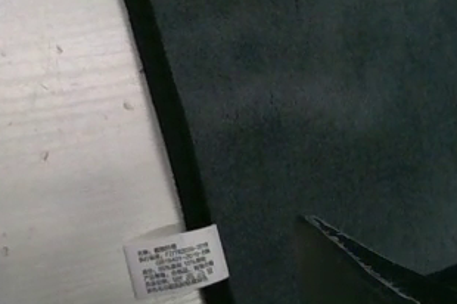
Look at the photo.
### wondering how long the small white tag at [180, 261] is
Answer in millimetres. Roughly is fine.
Approximately 38 millimetres.

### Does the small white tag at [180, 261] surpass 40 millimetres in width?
no

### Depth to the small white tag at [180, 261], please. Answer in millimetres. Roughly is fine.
Looks like 219 millimetres.

